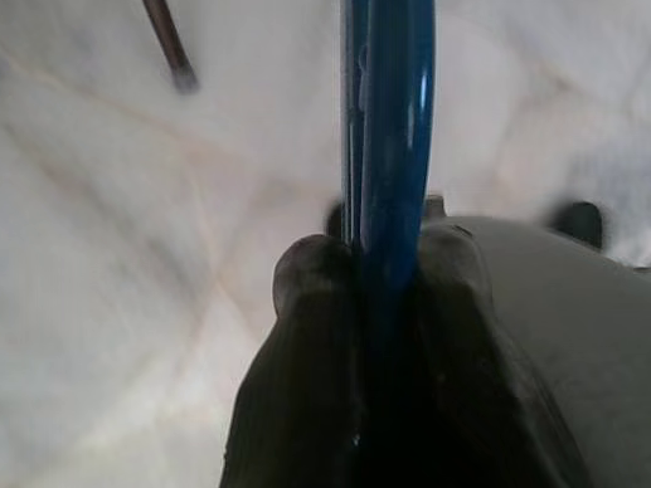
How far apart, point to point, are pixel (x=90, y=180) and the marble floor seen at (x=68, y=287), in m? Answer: 0.13 metres
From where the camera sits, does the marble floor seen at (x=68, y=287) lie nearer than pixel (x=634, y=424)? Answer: no
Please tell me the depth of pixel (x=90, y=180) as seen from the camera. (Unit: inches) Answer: 23 inches
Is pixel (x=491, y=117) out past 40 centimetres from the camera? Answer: yes
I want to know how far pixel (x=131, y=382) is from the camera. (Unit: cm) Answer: 62 centimetres
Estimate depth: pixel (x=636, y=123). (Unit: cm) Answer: 61 centimetres
